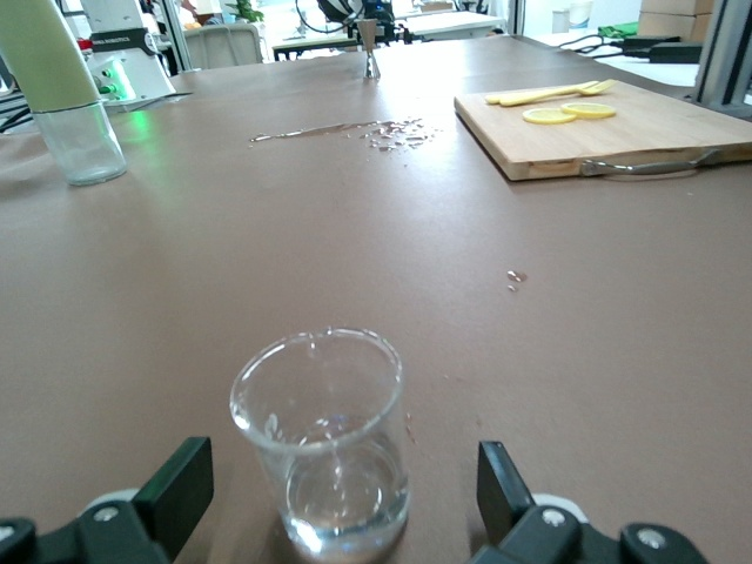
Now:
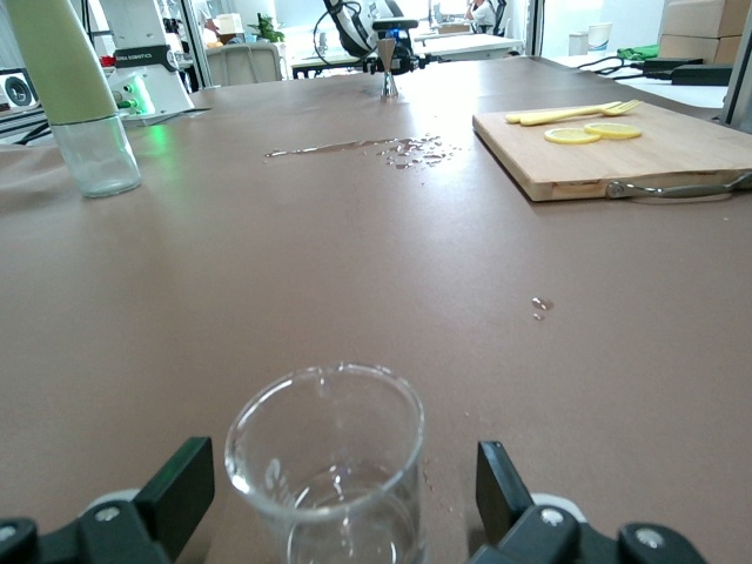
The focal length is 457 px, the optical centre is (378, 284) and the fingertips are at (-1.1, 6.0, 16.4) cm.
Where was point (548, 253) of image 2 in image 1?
[523, 229]
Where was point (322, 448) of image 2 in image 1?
[314, 407]
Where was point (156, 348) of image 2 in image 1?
[152, 328]
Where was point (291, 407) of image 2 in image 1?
[286, 369]
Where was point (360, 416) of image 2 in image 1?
[349, 379]
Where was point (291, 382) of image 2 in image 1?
[285, 346]
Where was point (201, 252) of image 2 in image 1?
[191, 236]
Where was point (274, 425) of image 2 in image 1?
[271, 385]
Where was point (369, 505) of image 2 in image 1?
[356, 446]
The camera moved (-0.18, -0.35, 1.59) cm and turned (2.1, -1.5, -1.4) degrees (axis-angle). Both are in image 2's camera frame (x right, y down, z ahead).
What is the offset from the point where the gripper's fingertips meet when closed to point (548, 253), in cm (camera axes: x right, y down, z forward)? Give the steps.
Same point in image 1: (523, 229)
Lens distortion: small
Without the rotation = (523, 229) rotated by (-2.1, 1.5, 1.4) degrees = (537, 249)
Parallax in x = 537 − 548 = -11 px
Pixels from centre = 537 − 378 = 159 px
Depth = (focal length × move right − pixels from centre × move ahead) / parallax = (457 × (-0.18) − 159 × 1.59) / (-11) = (-82.26 − 252.81) / (-11) = -335.07 / (-11) = 30.5 cm
Right of the camera = (x − centre x) × depth / focal length = (548 − 378) × 30.5 / 457 = 11.3 cm
Down from the camera = (y − centre y) × depth / focal length = (253 − 284) × 30.5 / 457 = -2.1 cm
Offset = (right, down, depth) − fingertips = (11.3, -2.1, 30.5) − (-1.1, 6.0, 16.4) = (12.4, -8.1, 14.1) cm
Would the fingertips close on that exact spot? no
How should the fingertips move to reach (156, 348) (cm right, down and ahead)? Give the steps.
Same point in image 1: (152, 328)
Lens distortion: small
Without the rotation = (152, 328) rotated by (-2.1, 1.5, 1.4) degrees = (165, 339)
Parallax in x = 165 − 156 = 9 px, too small to triangulate
Estimated depth ≈ 25.0 cm
Right of the camera ≈ -12.3 cm
Down from the camera ≈ 3.6 cm
Offset = (right, down, depth) − fingertips = (-12.3, 3.6, 25.0) − (-1.1, 6.0, 16.4) = (-11.2, -2.4, 8.6) cm
Would the fingertips close on that exact spot? no
